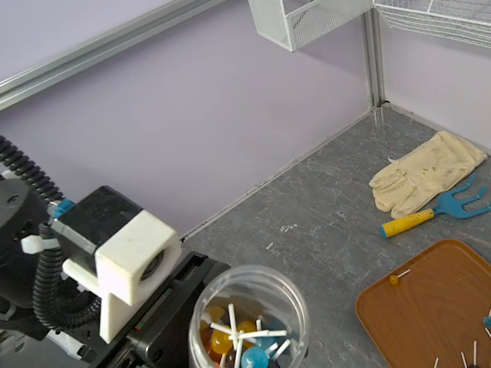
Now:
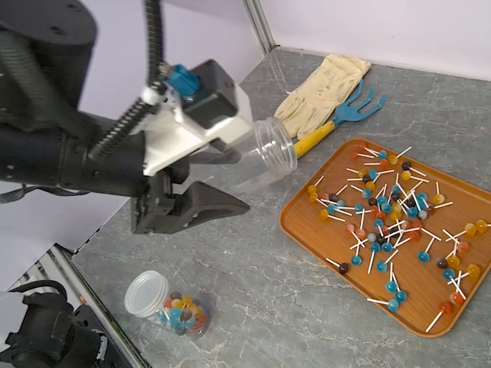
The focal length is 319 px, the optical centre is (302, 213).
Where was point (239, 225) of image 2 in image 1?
[312, 289]
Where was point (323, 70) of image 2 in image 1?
[432, 146]
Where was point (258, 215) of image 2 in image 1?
[334, 286]
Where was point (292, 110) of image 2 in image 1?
[391, 181]
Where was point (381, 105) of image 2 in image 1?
[490, 208]
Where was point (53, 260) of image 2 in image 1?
hidden
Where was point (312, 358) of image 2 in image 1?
out of view
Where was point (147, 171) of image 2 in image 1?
moved
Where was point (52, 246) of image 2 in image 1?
hidden
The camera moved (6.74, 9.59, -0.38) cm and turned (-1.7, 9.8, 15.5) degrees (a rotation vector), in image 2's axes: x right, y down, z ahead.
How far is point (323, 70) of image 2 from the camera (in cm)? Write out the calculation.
Match in image 1: (432, 146)
Lens distortion: small, but non-square pixels can throw off triangulation
Depth: about 74.8 cm
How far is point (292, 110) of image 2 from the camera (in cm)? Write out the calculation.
Match in image 1: (391, 181)
Lens distortion: small, but non-square pixels can throw off triangulation
Depth: about 69.9 cm
